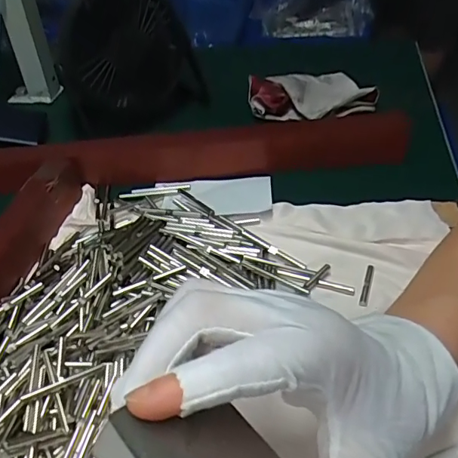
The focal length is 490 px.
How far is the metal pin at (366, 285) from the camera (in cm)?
33.4
